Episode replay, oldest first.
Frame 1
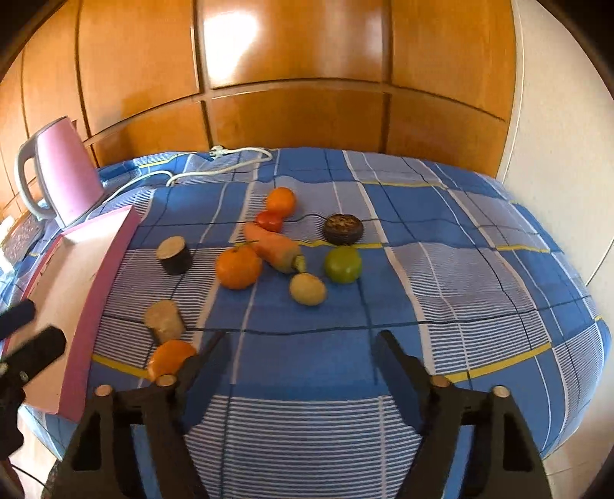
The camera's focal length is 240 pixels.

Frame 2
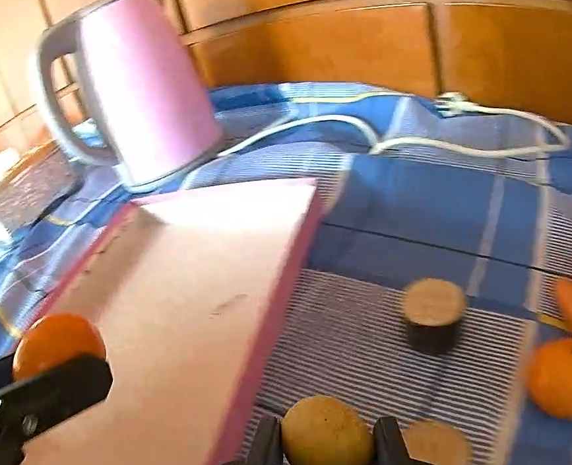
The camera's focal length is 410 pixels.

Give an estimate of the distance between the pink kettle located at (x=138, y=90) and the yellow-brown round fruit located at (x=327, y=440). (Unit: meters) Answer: 0.43 meters
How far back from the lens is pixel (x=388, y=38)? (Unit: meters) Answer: 0.46 meters
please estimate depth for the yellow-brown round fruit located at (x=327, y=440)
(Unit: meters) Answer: 0.09 meters
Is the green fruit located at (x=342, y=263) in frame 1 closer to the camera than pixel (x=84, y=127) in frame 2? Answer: yes
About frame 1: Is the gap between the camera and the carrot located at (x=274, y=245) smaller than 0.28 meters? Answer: yes
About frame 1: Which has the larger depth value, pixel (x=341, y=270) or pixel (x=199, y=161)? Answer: pixel (x=199, y=161)
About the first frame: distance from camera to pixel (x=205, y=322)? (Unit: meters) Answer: 0.18 meters
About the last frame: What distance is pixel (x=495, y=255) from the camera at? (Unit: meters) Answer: 0.25 meters
